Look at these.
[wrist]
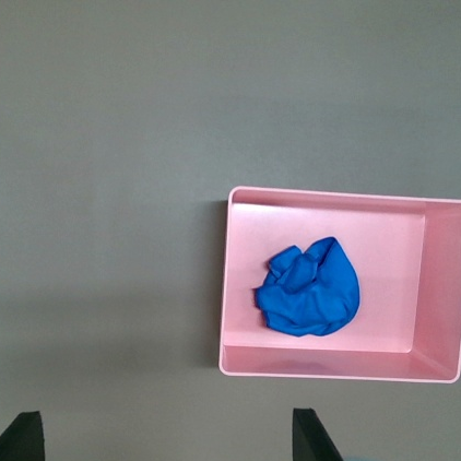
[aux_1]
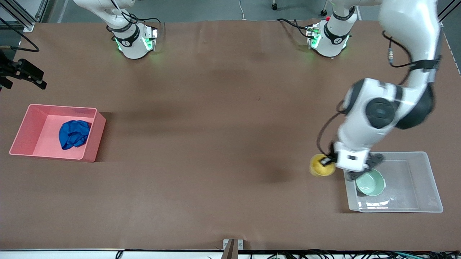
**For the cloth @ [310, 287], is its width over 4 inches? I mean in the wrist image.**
Yes.

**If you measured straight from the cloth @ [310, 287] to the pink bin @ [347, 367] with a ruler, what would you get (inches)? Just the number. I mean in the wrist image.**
4.8

